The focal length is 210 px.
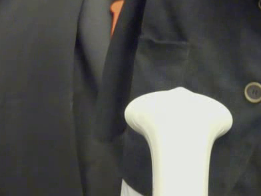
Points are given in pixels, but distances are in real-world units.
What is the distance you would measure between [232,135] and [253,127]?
0.080ft

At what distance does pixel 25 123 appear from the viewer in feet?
2.290

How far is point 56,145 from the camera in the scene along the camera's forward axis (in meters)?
0.789

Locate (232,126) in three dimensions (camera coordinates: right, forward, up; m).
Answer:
(0.104, 0.202, -0.033)

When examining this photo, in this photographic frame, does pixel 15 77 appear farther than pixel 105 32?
No

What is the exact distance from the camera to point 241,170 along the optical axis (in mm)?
192

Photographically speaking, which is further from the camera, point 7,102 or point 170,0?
point 7,102

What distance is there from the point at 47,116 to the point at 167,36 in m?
0.626

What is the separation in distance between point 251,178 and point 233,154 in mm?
41

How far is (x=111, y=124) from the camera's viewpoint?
0.331m

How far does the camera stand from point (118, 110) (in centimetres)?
32.4

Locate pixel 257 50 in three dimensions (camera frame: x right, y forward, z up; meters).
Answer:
(0.128, 0.193, 0.064)

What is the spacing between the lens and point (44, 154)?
30.35 inches

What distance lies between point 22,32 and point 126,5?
19.19 inches

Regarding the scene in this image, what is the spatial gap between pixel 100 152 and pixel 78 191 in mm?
243

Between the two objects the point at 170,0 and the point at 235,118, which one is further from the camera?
the point at 170,0

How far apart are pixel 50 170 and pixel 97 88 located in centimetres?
42.3

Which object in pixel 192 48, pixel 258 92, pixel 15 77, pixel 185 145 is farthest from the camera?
pixel 15 77

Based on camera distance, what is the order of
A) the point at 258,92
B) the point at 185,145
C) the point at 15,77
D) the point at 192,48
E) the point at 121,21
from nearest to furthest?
the point at 185,145 < the point at 258,92 < the point at 192,48 < the point at 121,21 < the point at 15,77

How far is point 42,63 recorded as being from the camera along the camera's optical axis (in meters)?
0.688

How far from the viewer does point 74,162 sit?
852 mm

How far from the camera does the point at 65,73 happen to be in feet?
2.452

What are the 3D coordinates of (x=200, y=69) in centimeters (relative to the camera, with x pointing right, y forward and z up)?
(7.5, 22.5, 3.8)
